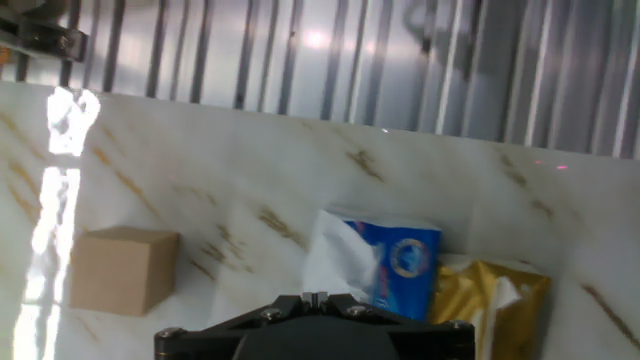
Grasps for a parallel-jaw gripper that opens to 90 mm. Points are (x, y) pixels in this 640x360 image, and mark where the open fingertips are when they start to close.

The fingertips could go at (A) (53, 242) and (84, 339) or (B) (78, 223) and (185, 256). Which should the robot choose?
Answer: B

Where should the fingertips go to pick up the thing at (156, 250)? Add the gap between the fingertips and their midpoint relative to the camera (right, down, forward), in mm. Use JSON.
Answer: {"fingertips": [[103, 221], [138, 318]], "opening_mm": 83, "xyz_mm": [-162, 76, 365]}

